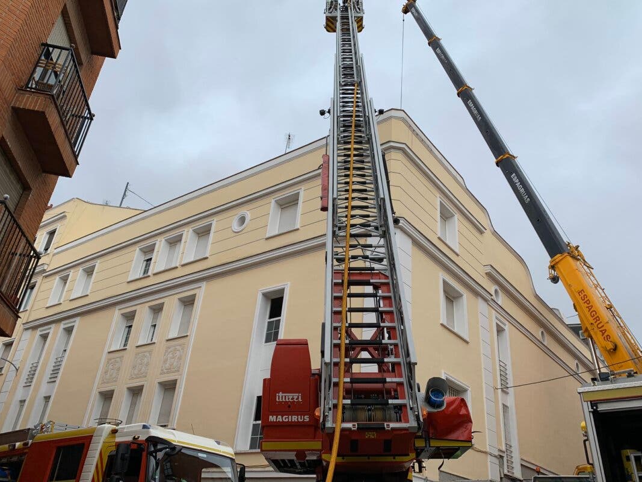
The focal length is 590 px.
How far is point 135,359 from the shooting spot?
1976 centimetres

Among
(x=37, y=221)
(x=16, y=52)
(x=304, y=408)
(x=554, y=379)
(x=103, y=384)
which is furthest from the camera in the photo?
(x=554, y=379)

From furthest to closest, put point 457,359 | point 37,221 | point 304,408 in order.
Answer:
1. point 457,359
2. point 37,221
3. point 304,408

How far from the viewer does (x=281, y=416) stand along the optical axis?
698 cm

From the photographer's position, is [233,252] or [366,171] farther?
[233,252]

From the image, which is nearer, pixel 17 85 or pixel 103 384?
pixel 17 85

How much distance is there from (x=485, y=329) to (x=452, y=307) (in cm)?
160

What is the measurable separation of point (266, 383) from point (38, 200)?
6737mm

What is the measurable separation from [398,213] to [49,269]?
1845 centimetres

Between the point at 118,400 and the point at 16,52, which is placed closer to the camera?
the point at 16,52

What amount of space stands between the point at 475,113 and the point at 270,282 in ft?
34.5

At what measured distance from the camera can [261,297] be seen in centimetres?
1763

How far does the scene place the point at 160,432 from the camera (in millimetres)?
9041

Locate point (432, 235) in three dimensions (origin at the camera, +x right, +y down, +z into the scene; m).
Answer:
(3.36, -0.16, 17.58)

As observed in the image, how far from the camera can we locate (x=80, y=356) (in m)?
22.0

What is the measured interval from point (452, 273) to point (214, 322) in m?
7.59

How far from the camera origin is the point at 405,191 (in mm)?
16909

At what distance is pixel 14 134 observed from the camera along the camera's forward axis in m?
10.0

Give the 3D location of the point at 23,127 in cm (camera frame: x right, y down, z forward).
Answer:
(-509, -195, 1014)

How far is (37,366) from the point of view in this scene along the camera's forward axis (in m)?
23.7

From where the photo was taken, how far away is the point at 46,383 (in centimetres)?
2258

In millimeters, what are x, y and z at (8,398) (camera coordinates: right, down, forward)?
(-12296, 6185, 23256)

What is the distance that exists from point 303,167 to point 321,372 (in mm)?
12402
